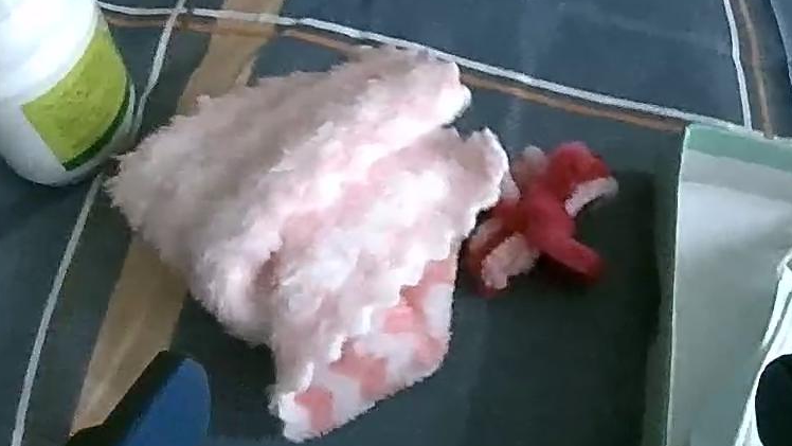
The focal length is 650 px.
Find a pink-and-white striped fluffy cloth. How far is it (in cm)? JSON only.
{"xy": [312, 207], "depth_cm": 15.7}
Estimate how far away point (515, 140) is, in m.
0.22
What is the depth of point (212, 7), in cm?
23.6
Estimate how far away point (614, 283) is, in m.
0.20
